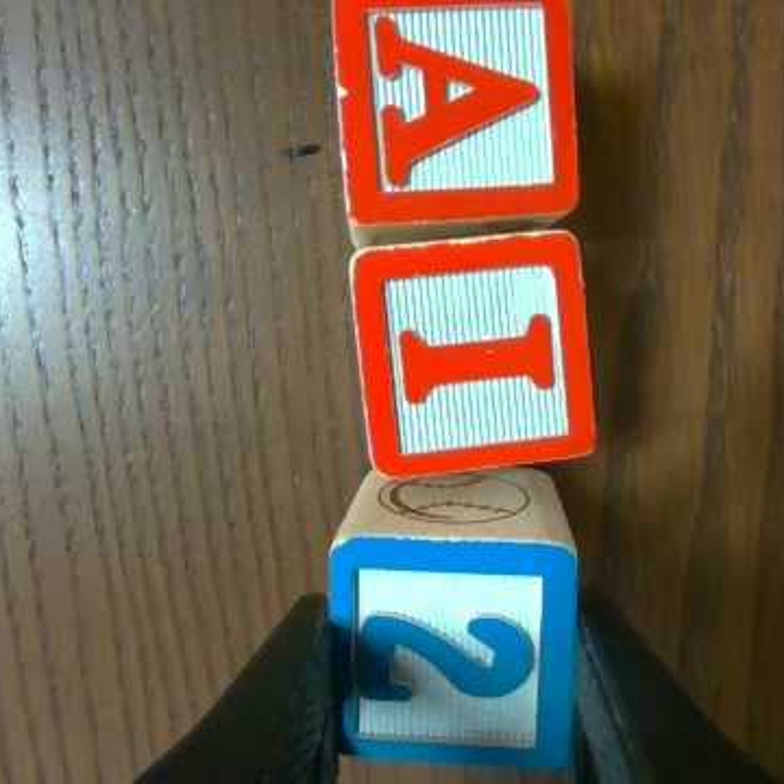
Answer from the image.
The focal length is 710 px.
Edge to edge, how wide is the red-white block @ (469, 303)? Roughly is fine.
3 centimeters.
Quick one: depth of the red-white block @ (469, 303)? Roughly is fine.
9 centimeters.
